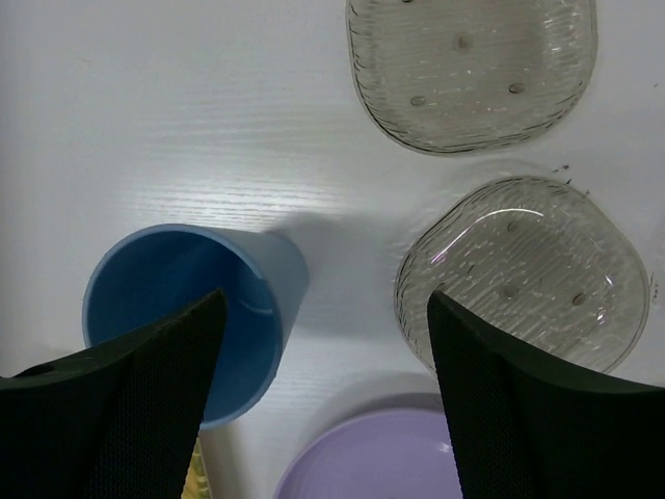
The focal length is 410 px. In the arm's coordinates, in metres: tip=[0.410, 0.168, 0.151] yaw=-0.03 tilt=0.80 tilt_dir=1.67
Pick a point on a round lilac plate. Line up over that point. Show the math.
Round lilac plate: at (387, 454)
Going straight down, the gripper lands at: (359, 259)
Offset right in the image ≈ 0.021 m
Offset up in the image ≈ -0.139 m
Image right, in the arm's axes = (cos(yaw), sin(yaw)) = (cos(-0.03), sin(-0.03)) = (1.000, -0.030)
Image up, in the arm's axes = (-sin(yaw), cos(yaw)) = (0.030, 1.000)
Move = offset right · image right + offset up · image up = 0.021 · (1.000, -0.030) + (-0.139) · (0.030, 1.000) = (0.017, -0.140) m
Target = tip + move = (0.410, 0.168) + (0.017, -0.140) = (0.427, 0.028) m
Length of the move = √(0.017² + (-0.140)²) = 0.141 m
Lined up before moving (within 0.02 m)? 0.141 ≥ 0.02, so no
